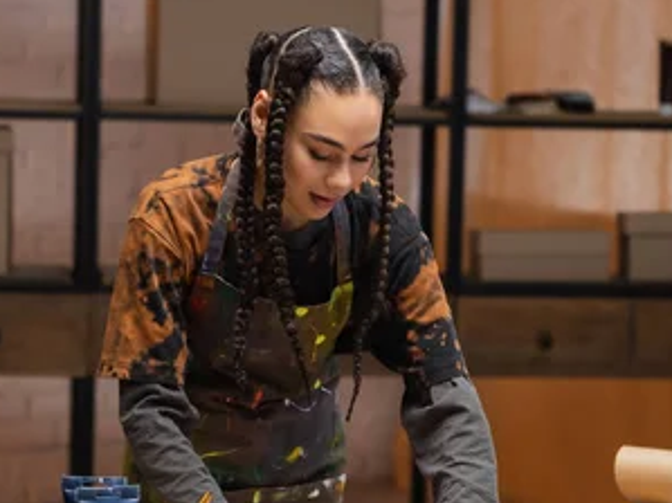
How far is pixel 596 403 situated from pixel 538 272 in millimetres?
1877

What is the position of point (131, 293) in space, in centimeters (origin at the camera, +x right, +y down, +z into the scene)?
(-24, 5, 390)

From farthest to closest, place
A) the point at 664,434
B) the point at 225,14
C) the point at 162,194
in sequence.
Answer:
the point at 664,434, the point at 225,14, the point at 162,194

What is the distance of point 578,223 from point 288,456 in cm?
503

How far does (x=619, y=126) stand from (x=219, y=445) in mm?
3452

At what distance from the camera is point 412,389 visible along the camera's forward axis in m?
4.17

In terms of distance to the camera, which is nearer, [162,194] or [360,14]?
[162,194]

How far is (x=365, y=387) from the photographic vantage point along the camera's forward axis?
396 inches

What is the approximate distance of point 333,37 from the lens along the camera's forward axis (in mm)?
3842

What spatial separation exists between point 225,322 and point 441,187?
5.69 meters

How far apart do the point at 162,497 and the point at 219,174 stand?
405mm

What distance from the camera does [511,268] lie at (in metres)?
7.58

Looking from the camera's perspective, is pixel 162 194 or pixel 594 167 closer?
pixel 162 194

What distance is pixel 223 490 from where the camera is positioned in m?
4.28

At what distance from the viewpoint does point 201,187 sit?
403 centimetres

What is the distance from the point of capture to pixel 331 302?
4184 millimetres

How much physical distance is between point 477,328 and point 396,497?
2.62 metres

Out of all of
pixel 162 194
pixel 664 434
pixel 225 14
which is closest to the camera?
pixel 162 194

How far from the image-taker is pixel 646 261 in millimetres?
7676

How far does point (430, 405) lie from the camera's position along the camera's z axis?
412 cm

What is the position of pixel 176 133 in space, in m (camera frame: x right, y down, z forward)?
(-0.46, -0.34, 9.66)

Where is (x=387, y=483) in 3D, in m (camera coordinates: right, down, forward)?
(0.16, 0.72, 10.32)
